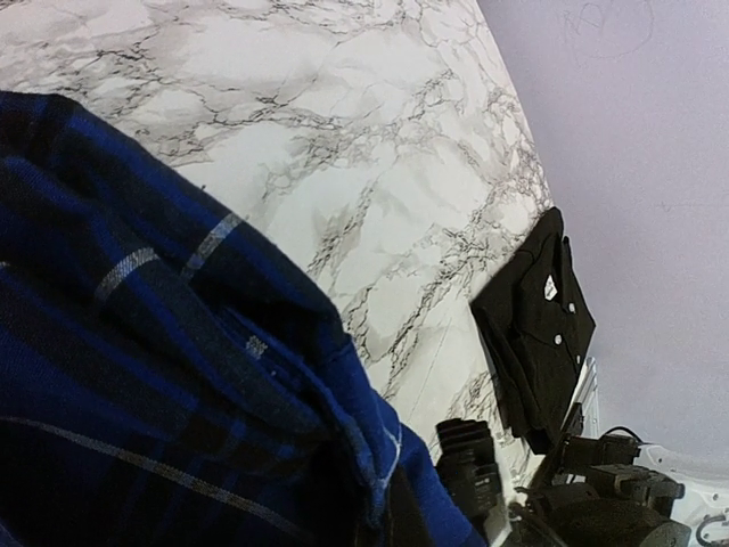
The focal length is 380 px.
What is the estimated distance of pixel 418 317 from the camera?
315mm

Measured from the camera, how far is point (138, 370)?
110 mm

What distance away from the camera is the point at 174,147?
19.2 centimetres

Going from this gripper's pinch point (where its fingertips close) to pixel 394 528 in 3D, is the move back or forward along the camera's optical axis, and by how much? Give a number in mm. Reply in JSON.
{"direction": "back", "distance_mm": 30}

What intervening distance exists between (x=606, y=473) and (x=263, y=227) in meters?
0.283

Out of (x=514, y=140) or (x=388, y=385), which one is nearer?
(x=388, y=385)

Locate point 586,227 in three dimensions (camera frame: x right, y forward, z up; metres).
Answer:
(0.357, 0.569, 0.090)

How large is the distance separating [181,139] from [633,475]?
34.9cm

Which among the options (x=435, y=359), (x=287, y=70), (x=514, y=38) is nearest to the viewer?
(x=287, y=70)

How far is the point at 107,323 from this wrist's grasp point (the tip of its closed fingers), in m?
0.098

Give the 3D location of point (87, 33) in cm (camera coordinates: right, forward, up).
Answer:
(-16.8, 15.1, 14.6)

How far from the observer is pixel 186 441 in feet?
0.377

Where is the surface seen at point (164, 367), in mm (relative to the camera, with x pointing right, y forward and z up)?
(-69, 113, -29)

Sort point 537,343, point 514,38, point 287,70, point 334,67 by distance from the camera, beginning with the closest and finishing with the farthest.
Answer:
point 287,70
point 334,67
point 537,343
point 514,38

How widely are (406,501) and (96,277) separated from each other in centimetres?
11.2

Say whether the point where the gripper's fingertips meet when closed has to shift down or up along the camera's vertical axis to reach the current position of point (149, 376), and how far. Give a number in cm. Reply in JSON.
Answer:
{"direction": "up", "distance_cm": 2.1}

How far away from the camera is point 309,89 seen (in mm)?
258

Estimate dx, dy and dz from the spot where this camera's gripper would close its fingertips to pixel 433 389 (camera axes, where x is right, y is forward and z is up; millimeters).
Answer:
(53, 230, -41)

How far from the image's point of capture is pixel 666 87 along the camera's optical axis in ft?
1.291

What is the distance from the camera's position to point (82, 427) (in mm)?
103

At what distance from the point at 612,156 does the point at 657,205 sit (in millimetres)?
105

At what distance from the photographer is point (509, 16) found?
0.503 m

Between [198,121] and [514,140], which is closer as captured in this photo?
[198,121]

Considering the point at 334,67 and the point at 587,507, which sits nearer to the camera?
the point at 587,507

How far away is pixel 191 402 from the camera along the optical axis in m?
0.114

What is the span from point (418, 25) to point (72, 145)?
38.0 cm

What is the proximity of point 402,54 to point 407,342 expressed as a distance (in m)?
0.274
